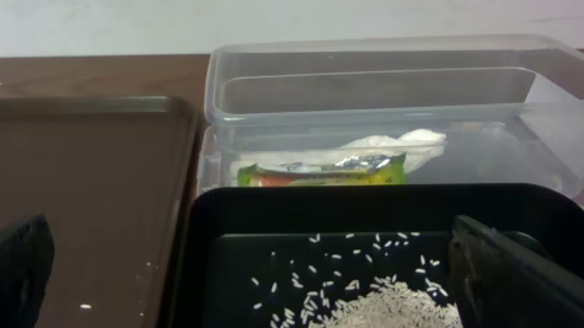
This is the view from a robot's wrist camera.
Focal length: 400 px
Measured at the fingertips, my distance to the paper at 394,143 is 24 centimeters.
